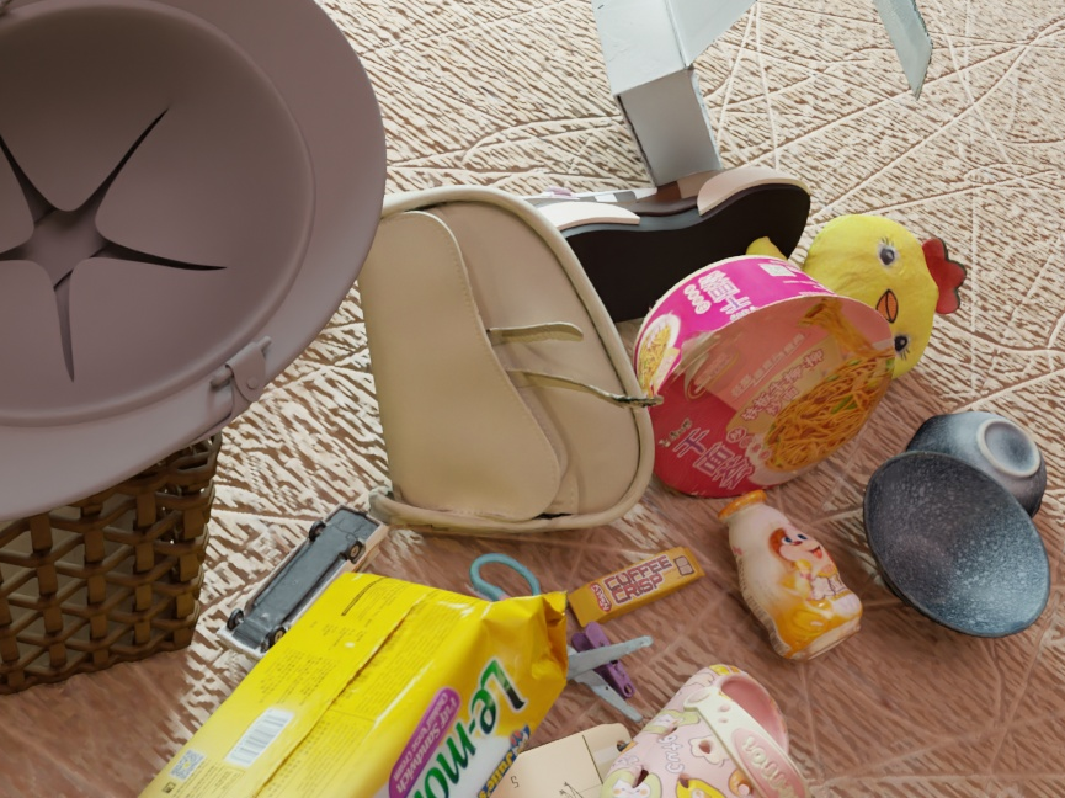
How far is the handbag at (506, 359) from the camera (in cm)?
68.2
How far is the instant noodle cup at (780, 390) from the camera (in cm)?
76.7
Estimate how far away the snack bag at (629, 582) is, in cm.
72.7
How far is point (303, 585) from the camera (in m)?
0.641
